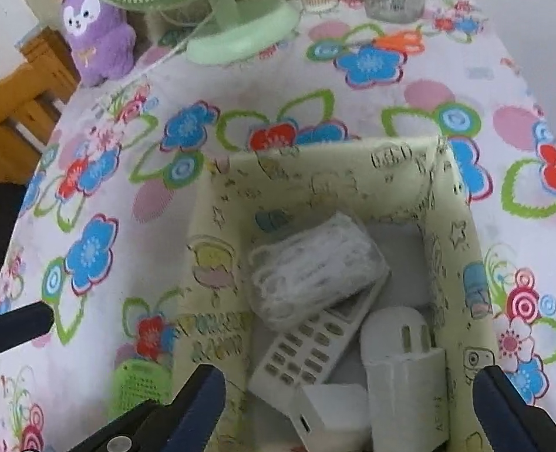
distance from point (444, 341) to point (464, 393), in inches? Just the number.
1.8

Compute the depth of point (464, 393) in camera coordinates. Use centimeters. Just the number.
14.2

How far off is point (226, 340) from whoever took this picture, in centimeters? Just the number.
21.4

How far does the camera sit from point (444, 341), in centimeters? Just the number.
18.4

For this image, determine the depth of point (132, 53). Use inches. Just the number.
23.1

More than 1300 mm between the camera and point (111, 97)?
No.

